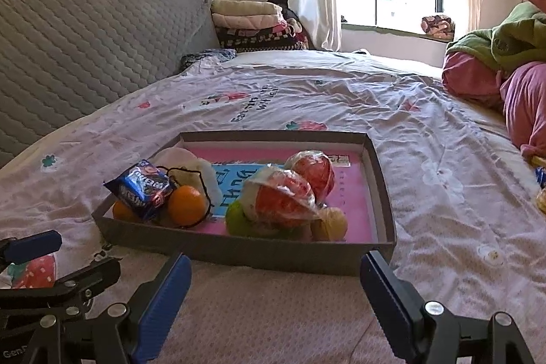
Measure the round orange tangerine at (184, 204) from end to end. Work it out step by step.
Physical size ≈ 3.9 cm
Edges: (172, 192), (200, 220)
Size in pixels = √((200 − 172)² + (220 − 192)²) = 40 px
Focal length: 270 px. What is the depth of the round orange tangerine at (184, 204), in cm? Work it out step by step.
Depth = focal length × physical size ÷ size in pixels = 270 × 3.9 ÷ 40 = 26.3 cm
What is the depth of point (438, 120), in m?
0.484
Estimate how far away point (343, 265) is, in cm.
19.7
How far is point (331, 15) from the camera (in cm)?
215.7
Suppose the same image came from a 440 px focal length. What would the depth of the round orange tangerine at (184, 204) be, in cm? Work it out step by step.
Depth = focal length × physical size ÷ size in pixels = 440 × 3.9 ÷ 40 = 42.9 cm
